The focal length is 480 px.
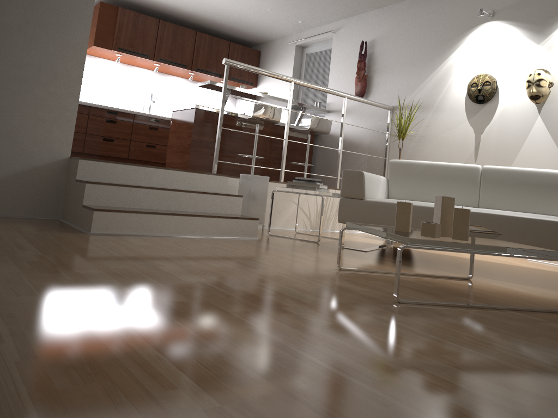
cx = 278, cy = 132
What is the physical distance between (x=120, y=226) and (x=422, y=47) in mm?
3956

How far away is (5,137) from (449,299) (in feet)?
9.58

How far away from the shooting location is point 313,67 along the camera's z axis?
7208 mm

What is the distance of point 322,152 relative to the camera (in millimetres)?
6529

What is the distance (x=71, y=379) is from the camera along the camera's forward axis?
88 cm

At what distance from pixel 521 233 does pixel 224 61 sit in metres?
2.71

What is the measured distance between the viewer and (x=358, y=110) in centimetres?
611

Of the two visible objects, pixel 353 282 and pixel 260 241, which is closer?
pixel 353 282

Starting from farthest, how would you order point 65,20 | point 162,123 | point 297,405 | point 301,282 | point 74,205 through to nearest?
point 162,123 > point 65,20 > point 74,205 > point 301,282 > point 297,405

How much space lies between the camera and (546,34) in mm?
4365

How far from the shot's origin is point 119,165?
3.44 meters

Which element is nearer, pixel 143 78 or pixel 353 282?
pixel 353 282

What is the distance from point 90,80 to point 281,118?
9.56 feet

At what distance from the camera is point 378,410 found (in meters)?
0.88

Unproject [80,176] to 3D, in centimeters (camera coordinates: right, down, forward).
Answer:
(-136, 30, 327)

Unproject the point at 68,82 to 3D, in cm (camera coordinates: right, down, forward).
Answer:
(-153, -37, 348)

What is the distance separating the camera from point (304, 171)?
594cm

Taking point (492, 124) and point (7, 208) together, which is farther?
point (492, 124)

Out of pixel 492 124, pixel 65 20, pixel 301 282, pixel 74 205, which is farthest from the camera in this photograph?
pixel 492 124

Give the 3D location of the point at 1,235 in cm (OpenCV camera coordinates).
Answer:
(-140, 52, 241)

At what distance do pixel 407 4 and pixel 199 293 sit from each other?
4952mm

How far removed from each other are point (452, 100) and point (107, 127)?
176 inches

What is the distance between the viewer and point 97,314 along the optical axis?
1284 millimetres
